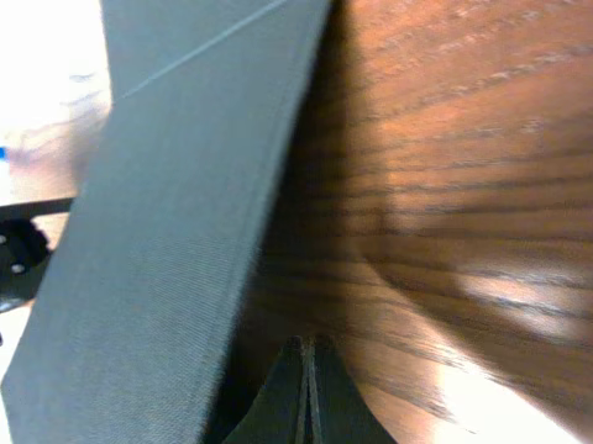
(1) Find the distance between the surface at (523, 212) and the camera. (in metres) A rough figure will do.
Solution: around 0.08 m
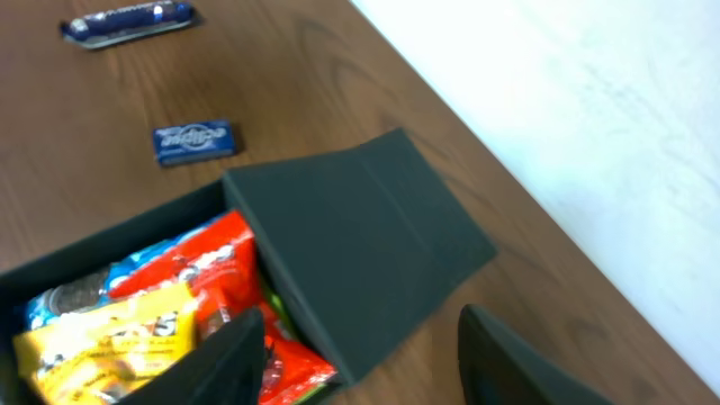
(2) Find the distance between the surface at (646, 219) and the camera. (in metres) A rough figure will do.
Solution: around 0.42 m
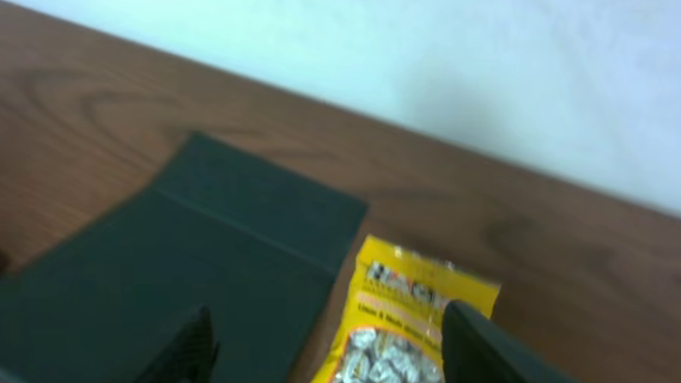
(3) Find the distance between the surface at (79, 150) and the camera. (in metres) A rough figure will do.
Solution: around 0.38 m
